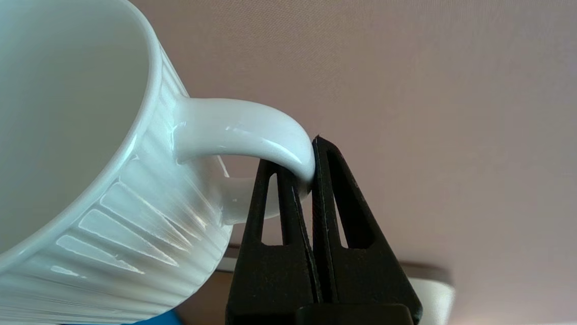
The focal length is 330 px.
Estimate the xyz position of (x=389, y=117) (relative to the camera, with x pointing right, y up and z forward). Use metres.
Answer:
(0.083, 0.038, 0.274)

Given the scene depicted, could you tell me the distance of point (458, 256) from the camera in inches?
16.36

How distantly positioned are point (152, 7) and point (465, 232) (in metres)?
0.382

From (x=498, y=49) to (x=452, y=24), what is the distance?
36 mm

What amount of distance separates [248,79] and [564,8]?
0.691 feet

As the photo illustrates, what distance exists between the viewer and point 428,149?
0.955ft

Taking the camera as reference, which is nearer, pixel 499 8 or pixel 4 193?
pixel 4 193

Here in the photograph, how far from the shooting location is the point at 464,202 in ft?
1.098

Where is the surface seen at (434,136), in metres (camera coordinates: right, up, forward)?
(0.123, 0.022, 0.280)

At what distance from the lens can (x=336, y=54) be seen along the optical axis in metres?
0.240

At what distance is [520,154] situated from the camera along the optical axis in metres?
0.274

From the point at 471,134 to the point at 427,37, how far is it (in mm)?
97

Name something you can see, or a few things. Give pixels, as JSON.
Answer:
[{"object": "ribbed white mug", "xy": [52, 152]}]

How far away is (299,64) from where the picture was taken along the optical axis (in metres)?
0.252

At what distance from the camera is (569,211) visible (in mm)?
315

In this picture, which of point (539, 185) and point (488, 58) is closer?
point (488, 58)

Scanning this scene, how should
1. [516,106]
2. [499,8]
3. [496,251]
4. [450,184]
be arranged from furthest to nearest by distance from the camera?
[496,251]
[450,184]
[516,106]
[499,8]

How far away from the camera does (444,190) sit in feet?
1.071
